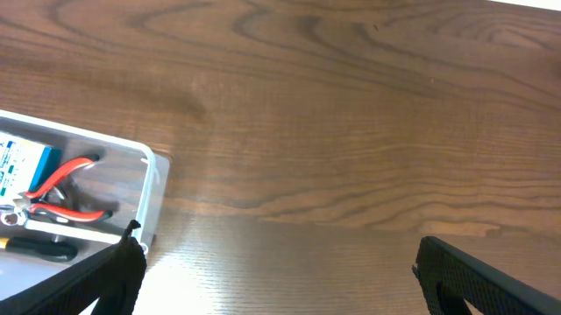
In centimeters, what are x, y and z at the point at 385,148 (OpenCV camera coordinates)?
(14.9, -1.1, 39.6)

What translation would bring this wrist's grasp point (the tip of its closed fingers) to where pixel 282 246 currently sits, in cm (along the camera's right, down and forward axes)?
(0.7, 8.5, 28.2)

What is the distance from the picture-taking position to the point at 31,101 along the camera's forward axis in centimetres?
36.0

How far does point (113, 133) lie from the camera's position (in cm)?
36.7

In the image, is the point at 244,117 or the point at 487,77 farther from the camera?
the point at 487,77

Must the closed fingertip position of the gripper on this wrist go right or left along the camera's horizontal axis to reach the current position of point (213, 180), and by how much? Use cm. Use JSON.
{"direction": "left", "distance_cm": 8.4}

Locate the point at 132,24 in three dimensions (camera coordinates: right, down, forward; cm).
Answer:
(-19.4, -17.7, 37.6)

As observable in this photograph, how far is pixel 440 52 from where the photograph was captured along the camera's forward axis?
0.410 m

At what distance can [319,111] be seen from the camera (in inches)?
15.39

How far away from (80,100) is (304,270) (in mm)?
369

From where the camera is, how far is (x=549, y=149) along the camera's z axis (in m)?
0.416

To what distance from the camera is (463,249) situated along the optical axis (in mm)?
397

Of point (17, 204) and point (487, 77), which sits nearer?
point (17, 204)

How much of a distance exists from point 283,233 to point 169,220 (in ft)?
0.490

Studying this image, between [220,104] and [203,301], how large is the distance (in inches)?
10.16

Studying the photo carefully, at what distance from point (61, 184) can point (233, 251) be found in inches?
9.23

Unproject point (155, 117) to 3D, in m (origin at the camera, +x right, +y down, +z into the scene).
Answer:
(-0.161, -0.051, 0.372)

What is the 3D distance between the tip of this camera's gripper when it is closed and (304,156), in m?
0.296

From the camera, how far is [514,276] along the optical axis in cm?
40.1

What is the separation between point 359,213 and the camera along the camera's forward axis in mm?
388

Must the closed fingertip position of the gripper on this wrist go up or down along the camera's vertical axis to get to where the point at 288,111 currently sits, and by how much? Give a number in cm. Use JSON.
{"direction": "up", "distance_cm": 9.6}

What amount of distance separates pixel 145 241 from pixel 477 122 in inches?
19.19

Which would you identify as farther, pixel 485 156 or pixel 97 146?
pixel 485 156

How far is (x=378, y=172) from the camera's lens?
0.393 meters
